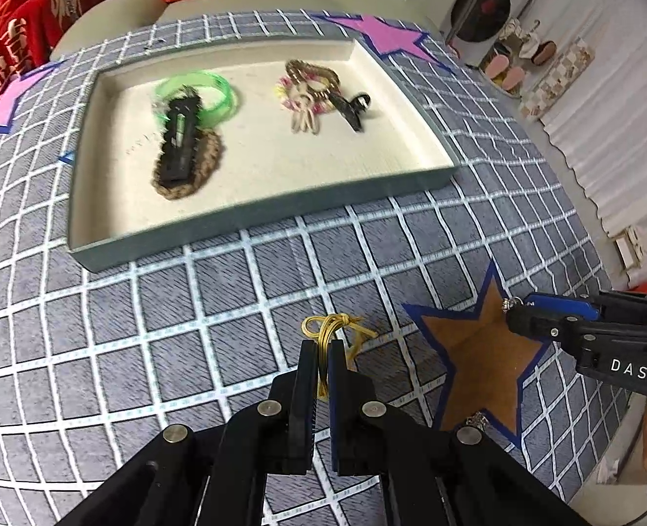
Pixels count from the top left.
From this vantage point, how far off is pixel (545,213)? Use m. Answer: ~0.293 meters
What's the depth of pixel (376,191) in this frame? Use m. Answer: ~0.212 meters
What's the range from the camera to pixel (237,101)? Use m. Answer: ~0.238 meters
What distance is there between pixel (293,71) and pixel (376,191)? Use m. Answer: ~0.148 meters
